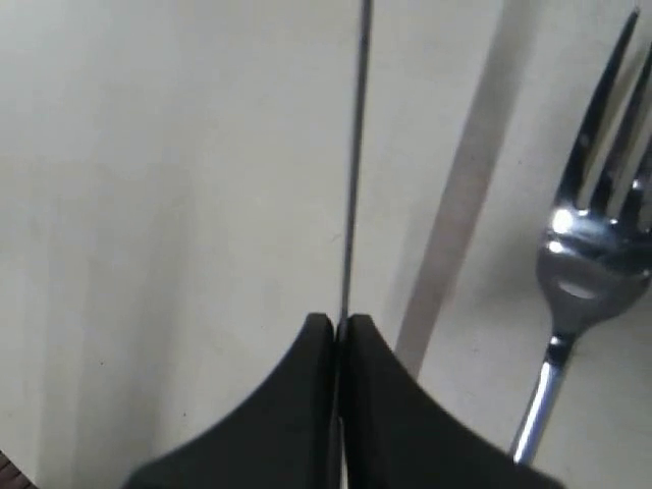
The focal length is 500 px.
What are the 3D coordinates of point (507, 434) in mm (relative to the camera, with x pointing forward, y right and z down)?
(137, 49, 57)

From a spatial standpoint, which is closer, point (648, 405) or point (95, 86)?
point (648, 405)

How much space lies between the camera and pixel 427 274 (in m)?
0.143

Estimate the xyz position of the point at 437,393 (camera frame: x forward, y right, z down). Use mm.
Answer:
(147, 33, 49)

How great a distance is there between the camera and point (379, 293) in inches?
5.98

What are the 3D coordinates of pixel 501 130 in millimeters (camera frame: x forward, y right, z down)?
(127, 44, -24)

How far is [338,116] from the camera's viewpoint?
15.1 centimetres

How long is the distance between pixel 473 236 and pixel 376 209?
1.15 inches

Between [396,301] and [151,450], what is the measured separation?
0.146m

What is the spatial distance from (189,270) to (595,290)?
0.139 metres

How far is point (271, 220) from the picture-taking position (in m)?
0.170

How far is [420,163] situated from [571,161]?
0.037 m

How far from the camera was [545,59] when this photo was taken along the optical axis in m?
0.119

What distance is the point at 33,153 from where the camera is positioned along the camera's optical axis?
242 mm

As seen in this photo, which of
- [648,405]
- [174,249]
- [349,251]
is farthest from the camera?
[174,249]

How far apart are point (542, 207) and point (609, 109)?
0.086ft

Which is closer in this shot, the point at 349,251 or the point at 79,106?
the point at 349,251

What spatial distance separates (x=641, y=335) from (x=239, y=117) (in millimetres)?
131

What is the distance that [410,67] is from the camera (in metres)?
0.137

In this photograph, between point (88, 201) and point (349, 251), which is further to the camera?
point (88, 201)

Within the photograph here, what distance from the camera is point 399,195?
0.473 ft

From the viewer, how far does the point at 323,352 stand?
95 mm

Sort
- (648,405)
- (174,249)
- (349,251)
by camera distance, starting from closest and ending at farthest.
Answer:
(648,405) → (349,251) → (174,249)
